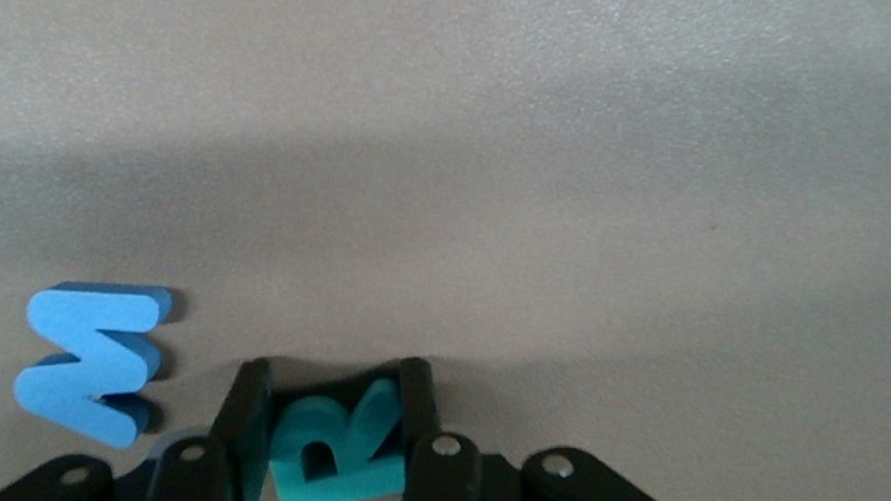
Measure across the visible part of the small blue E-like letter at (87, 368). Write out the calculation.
Actual size ≈ 3.6 cm
Edges: (76, 430), (103, 284)
Apparent size = √((103 − 76)² + (430 − 284)²) = 148 px
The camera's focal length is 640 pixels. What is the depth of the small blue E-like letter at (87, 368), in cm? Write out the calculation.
Distance from the camera = focal length × actual size ÷ apparent size = 640 × 3.6 ÷ 148 = 15.6 cm
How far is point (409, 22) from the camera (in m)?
0.152
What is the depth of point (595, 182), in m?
0.153
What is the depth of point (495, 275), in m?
0.156
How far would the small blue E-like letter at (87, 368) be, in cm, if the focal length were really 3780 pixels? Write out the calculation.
Distance from the camera = focal length × actual size ÷ apparent size = 3780 × 3.6 ÷ 148 = 91.9 cm
